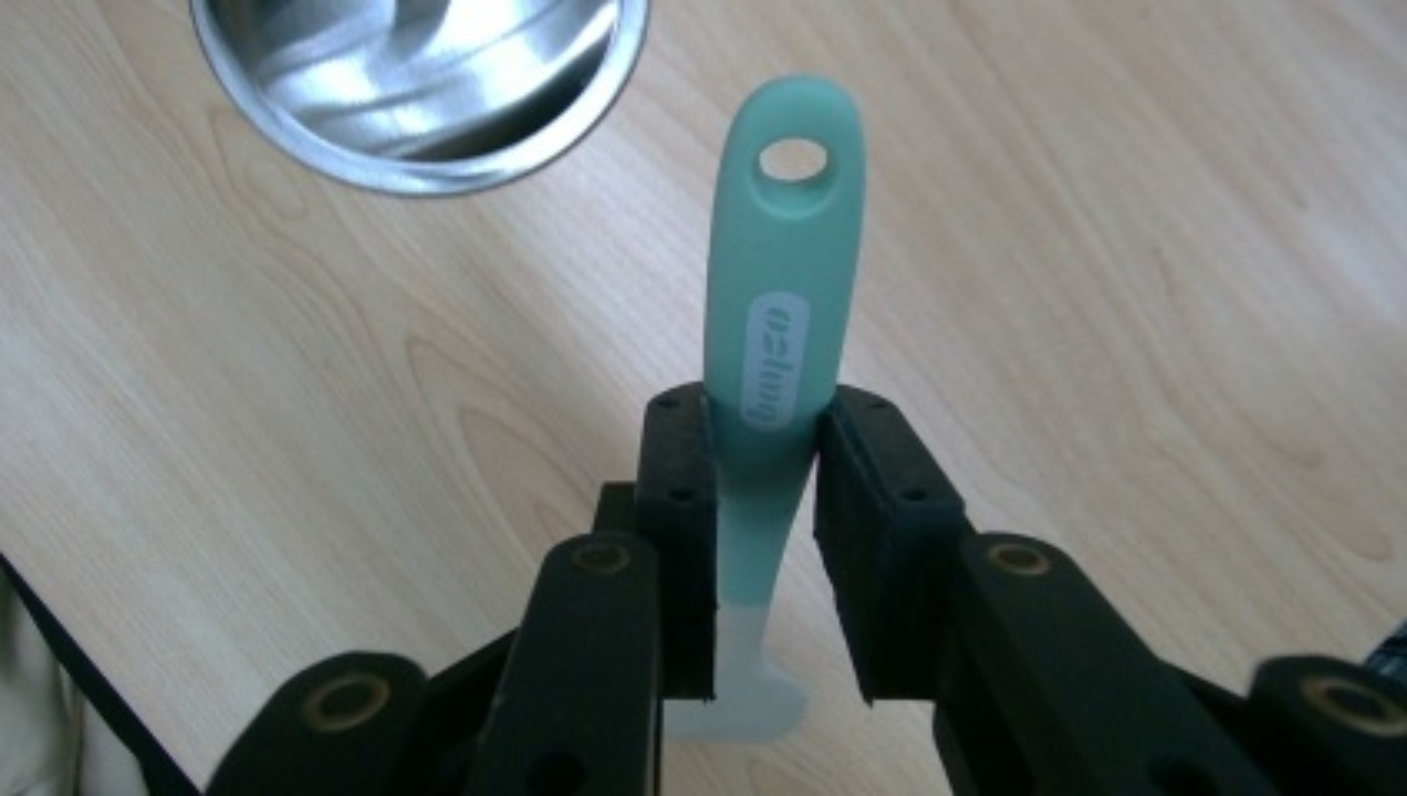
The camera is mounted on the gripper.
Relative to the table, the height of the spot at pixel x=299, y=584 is 0.00 meters.
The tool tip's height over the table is 0.13 meters.
